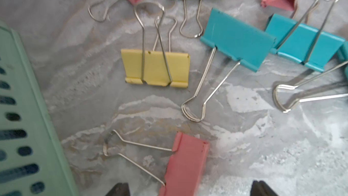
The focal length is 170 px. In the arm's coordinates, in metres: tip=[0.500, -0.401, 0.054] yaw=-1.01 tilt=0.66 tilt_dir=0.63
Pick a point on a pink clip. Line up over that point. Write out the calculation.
Pink clip: pixel (182, 172)
Where the gripper would land: (191, 177)
Error right in the image ≈ -0.006 m
Error up in the image ≈ 0.001 m
Image right, in the arm's axes = (cos(yaw), sin(yaw)) = (cos(-1.01), sin(-1.01)) = (0.532, -0.847)
Image up, in the arm's axes = (-sin(yaw), cos(yaw)) = (0.847, 0.532)
Move = error right * image right + error up * image up = -0.006 * (0.532, -0.847) + 0.001 * (0.847, 0.532) = (-0.002, 0.006) m
Target = tip + move = (0.500, -0.401) + (-0.002, 0.006) = (0.498, -0.395) m
Length of the move = sqrt((-0.002)^2 + 0.006^2) = 0.006 m
Lined up before the move (within 0.02 m)? 0.006 < 0.02, so yes
